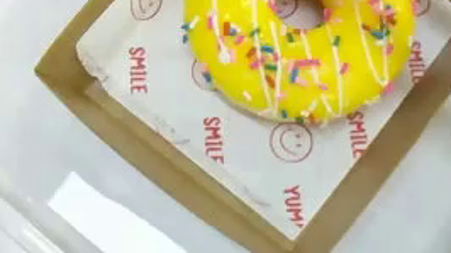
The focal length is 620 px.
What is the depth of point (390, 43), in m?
0.232
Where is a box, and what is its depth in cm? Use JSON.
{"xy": [60, 70], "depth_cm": 22.8}
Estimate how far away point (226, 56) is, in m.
0.227
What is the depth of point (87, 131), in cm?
24.6
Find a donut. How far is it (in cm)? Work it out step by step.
Position in the image: (278, 70)
Opposite edges: (184, 7), (415, 21)
Size in pixels = √((415 − 184)² + (21 − 7)²) = 231 px
Actual size ≈ 9.1 cm
Depth = focal length × actual size ÷ size in pixels = 620 × 9.1 ÷ 231 = 24.4 cm
